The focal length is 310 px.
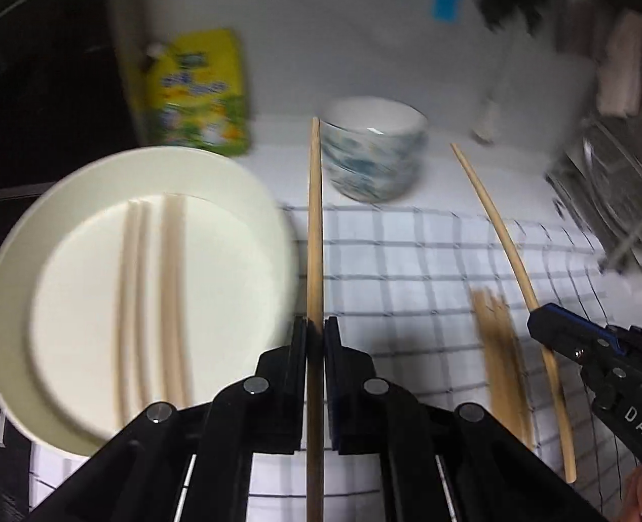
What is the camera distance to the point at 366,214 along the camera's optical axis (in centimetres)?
32.3

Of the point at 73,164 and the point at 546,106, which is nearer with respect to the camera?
the point at 73,164

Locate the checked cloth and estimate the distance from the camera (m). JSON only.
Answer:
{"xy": [407, 262], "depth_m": 0.311}

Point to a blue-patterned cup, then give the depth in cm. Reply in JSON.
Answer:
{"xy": [374, 154], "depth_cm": 28.2}

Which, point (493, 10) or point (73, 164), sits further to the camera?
point (73, 164)

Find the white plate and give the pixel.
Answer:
[6, 292]

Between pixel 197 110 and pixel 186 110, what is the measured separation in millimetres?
15

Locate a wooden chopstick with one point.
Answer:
[313, 222]

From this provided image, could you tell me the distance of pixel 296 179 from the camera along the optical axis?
377 millimetres

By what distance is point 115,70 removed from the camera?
0.757ft

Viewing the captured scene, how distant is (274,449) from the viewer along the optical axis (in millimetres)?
69

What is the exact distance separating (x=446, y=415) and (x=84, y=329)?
10.93 inches

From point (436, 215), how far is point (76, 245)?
39.5 centimetres

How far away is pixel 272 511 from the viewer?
0.170 m

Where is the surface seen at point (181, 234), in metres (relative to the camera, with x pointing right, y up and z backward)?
(-0.134, 0.024, -0.277)

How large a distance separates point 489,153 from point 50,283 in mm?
617

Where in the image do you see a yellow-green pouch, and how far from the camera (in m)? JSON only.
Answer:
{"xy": [198, 90], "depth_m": 0.324}

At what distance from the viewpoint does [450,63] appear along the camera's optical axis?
0.323m

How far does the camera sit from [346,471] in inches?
7.68

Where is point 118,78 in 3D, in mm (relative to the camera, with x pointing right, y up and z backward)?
(-220, 195, -239)

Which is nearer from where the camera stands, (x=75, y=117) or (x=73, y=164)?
(x=75, y=117)

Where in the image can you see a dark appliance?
[36, 75]

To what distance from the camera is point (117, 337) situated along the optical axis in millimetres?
212
